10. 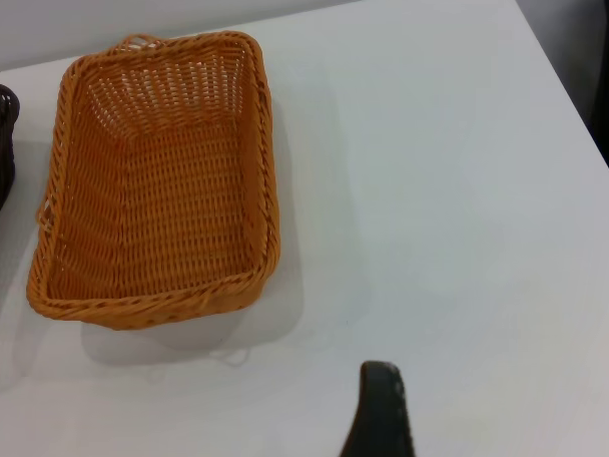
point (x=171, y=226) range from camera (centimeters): 57.9
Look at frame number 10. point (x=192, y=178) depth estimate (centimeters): 60.9
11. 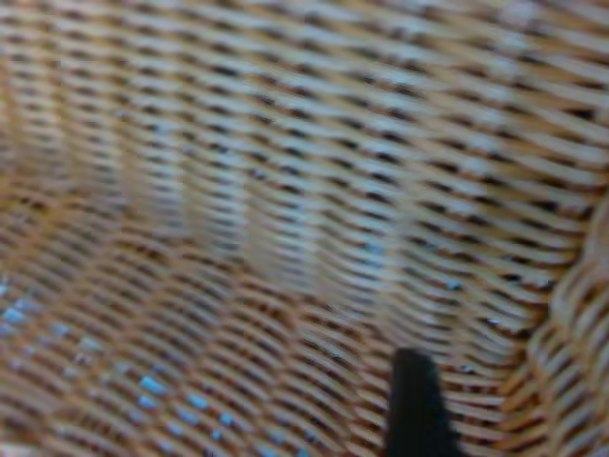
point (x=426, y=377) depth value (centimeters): 11.1
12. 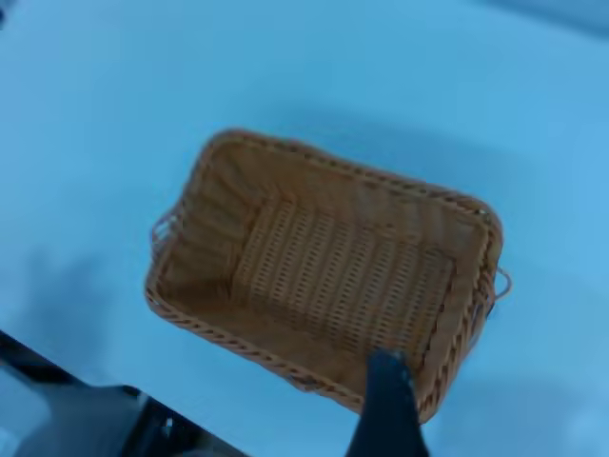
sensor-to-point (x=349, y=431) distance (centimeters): 58.9
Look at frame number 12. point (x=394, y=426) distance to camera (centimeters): 9.4
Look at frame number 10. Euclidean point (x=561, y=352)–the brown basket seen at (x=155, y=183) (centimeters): 39.9
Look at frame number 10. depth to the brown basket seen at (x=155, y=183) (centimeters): 61.1
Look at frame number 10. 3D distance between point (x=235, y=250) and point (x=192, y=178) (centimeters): 10.0
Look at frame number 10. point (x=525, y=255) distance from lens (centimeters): 52.3
